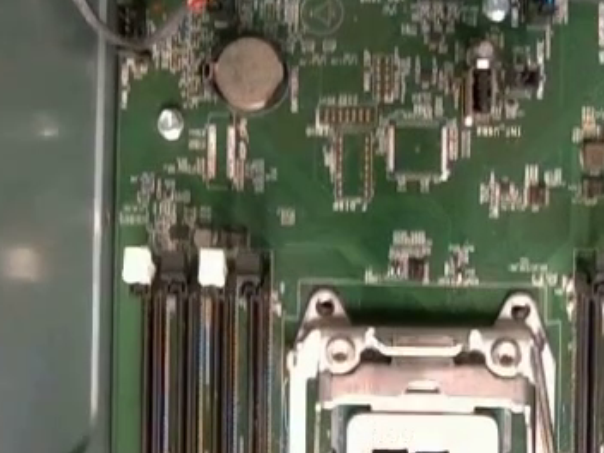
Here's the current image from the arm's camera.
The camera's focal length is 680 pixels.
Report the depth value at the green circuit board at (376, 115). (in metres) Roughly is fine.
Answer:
0.19 m.
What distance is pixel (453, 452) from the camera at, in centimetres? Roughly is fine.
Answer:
19 cm.
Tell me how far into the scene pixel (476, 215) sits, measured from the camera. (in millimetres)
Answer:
192 mm.
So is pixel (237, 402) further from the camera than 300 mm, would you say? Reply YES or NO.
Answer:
NO.
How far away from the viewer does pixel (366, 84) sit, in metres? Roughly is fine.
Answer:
0.19 m.
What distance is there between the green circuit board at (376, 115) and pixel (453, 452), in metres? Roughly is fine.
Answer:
0.10 m.
